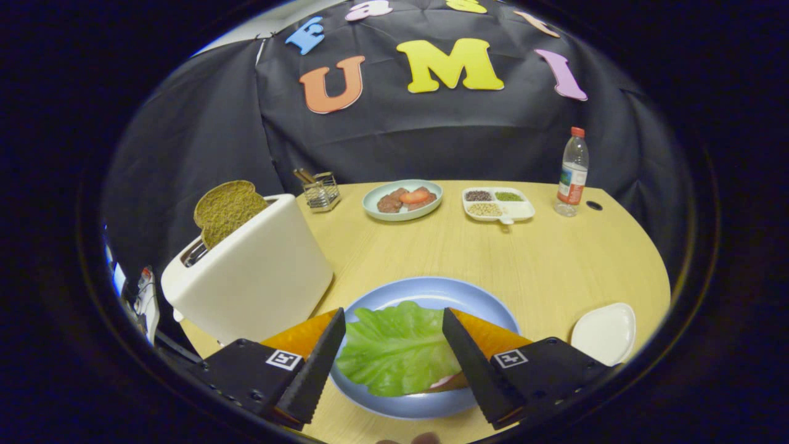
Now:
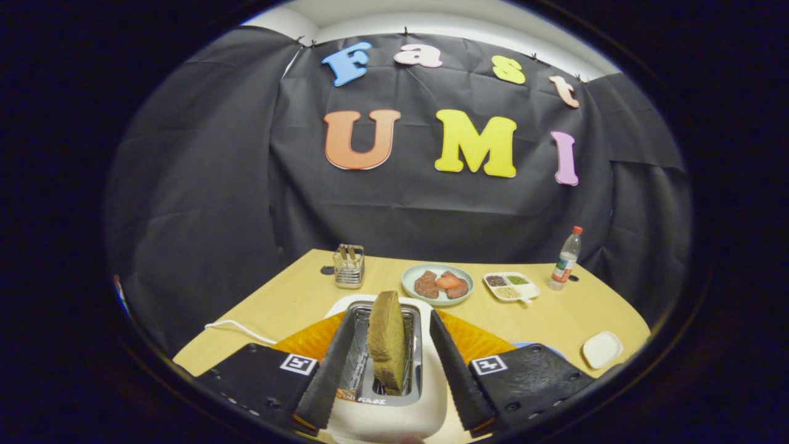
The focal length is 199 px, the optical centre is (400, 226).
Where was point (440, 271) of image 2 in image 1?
[414, 187]
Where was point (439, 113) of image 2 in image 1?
[399, 46]
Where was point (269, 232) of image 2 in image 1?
[279, 184]
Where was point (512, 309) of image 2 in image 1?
[486, 232]
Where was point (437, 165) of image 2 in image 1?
[411, 88]
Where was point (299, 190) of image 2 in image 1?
[294, 142]
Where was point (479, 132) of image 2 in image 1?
[447, 53]
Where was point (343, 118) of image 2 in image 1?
[314, 75]
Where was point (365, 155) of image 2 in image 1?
[341, 97]
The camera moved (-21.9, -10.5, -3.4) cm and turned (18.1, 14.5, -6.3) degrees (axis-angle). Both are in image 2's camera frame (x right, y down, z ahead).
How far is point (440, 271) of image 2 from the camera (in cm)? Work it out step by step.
Match in image 1: (414, 187)
Lens distortion: too large to triangulate
Estimated depth: about 58.5 cm
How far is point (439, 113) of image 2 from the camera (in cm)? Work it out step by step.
Match in image 1: (399, 46)
Lens distortion: too large to triangulate
Estimated depth: about 69.4 cm
